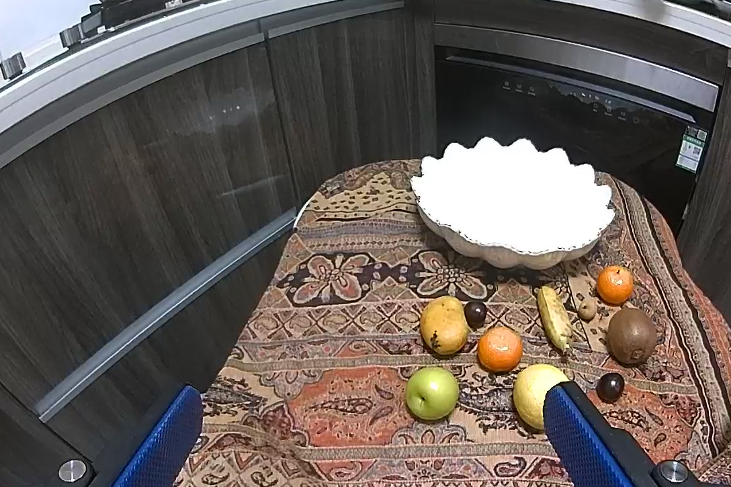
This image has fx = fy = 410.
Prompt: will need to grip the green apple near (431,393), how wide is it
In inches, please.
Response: 1.9 in

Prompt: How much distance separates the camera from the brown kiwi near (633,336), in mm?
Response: 355 mm

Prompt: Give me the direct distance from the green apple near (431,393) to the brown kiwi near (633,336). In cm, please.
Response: 21.8 cm

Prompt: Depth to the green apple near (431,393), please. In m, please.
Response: 0.344 m

